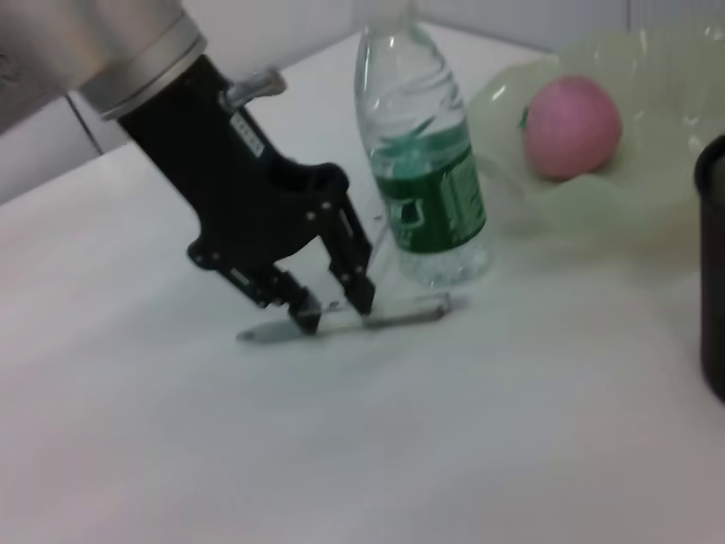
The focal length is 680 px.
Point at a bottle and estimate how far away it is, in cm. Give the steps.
Pixel: (411, 108)
Edge pixels: (367, 151), (467, 131)
Size in pixels = √((467 - 367)² + (151 - 131)²) = 102 px
Physical size ≈ 5.7 cm
Depth = focal length · physical size / size in pixels = 680 · 5.7 / 102 = 38.0 cm
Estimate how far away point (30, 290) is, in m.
0.585
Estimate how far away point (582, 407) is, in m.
0.332
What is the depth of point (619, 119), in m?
0.461
